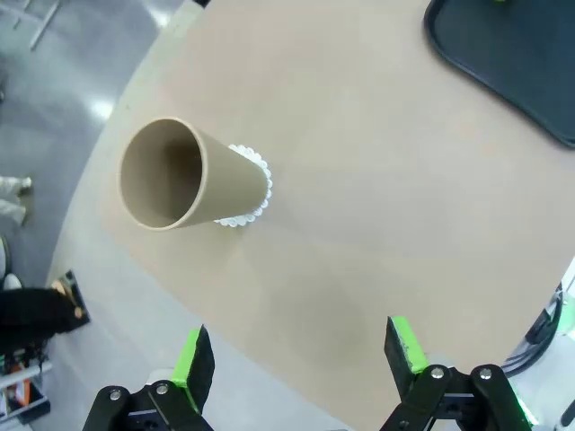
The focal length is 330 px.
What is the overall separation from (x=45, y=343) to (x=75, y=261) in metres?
0.820

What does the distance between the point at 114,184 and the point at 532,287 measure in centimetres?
57.3

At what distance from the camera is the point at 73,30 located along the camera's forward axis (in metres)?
1.709

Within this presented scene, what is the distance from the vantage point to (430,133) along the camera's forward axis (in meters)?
0.323

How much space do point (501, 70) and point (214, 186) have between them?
34.7 cm

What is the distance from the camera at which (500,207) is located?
0.989 ft

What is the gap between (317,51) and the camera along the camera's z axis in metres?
0.356

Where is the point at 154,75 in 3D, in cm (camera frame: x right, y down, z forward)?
(-66.2, -72.5, 145.5)

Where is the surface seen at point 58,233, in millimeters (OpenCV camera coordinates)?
(-1390, 90, 1659)

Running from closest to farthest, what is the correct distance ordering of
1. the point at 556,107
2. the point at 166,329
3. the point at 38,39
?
the point at 556,107 → the point at 166,329 → the point at 38,39

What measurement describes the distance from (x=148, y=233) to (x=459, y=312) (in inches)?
15.88

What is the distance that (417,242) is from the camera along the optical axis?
32.8 centimetres

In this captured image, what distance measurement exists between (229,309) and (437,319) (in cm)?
24.7

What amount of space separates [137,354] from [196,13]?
5.960 ft

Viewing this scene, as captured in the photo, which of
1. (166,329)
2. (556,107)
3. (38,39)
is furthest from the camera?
(38,39)

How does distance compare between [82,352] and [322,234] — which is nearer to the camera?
[322,234]

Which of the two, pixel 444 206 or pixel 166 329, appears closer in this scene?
pixel 444 206

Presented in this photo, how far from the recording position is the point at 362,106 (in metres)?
0.343

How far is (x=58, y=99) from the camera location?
66.72 inches

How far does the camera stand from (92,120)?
1.585m

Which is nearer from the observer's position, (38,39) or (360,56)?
(360,56)

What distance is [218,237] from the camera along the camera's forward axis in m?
0.391

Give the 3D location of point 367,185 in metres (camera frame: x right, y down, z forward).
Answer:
(0.088, -0.036, 0.343)
